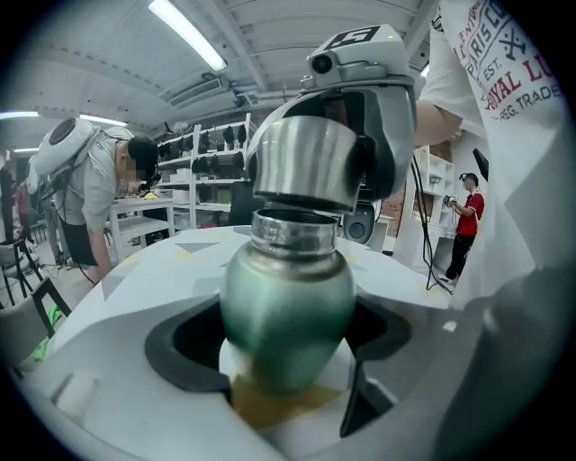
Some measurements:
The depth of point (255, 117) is 216 centimeters.
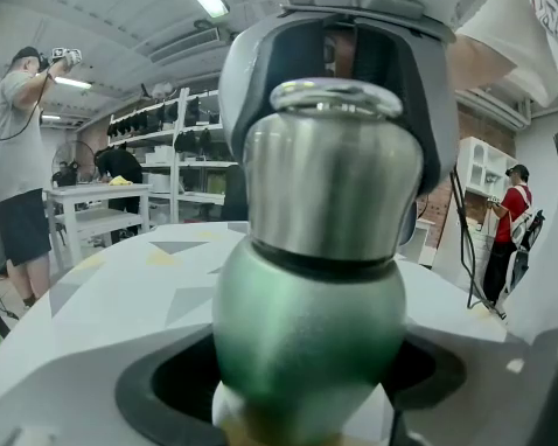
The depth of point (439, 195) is 179 centimeters.
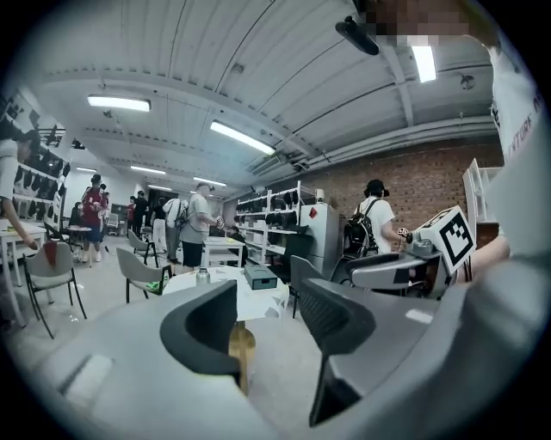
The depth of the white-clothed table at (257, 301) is 54 centimeters.
